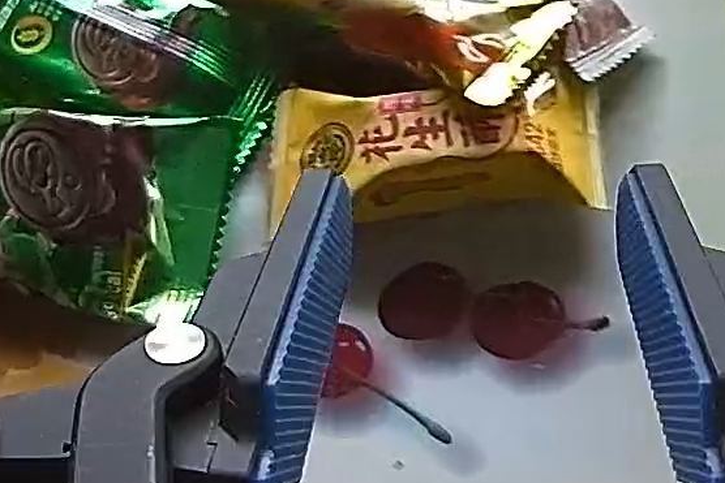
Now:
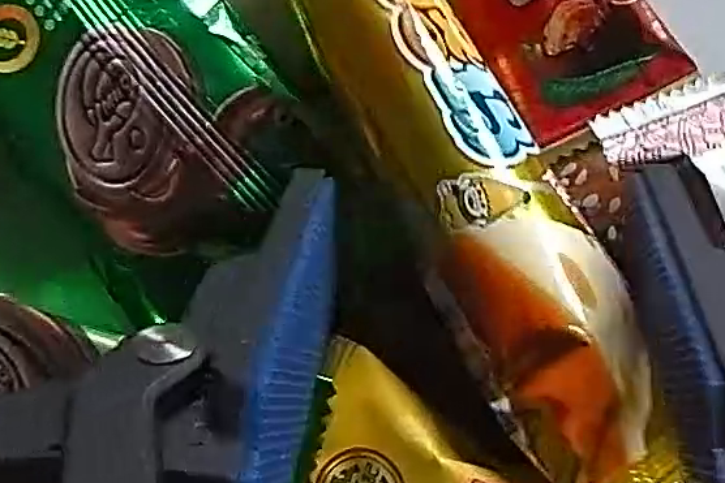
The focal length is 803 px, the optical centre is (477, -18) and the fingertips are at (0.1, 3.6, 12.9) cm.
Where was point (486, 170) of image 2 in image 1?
out of view
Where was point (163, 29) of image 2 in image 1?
out of view
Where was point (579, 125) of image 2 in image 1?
out of view
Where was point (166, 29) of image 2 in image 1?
out of view
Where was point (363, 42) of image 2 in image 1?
out of view
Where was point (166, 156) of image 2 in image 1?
[147, 55]
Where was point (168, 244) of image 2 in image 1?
[162, 99]
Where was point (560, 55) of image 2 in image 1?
out of view
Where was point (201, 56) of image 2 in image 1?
[149, 2]
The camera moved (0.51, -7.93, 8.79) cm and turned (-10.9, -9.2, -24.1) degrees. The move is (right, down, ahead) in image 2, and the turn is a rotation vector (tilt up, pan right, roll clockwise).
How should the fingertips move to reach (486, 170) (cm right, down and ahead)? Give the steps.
In image 1: out of view, so can't triangulate
Depth by eye ≈ 11.0 cm
Right of the camera = (x − centre x) × depth ÷ focal length = (486 − 477) × 11.0 ÷ 803 = 0.1 cm
Down from the camera = (y − centre y) × depth ÷ focal length = (170 − (-18)) × 11.0 ÷ 803 = 2.6 cm
From the fingertips = (right, down, depth) − fingertips = (0.1, 2.6, 11.0) − (0.1, 3.6, 12.9) = (0.0, -1.0, -1.9) cm
Would the fingertips close on that exact spot? maybe
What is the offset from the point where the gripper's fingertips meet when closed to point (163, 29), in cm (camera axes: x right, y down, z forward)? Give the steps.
In image 1: out of view, so can't triangulate
Depth by eye ≈ 13.0 cm
Right of the camera ≈ -5.4 cm
Down from the camera ≈ 0.8 cm
From the fingertips = (right, down, depth) − fingertips = (-5.4, 0.8, 13.0) − (0.1, 3.6, 12.9) = (-5.5, -2.8, 0.1) cm
Would the fingertips close on that exact spot? no
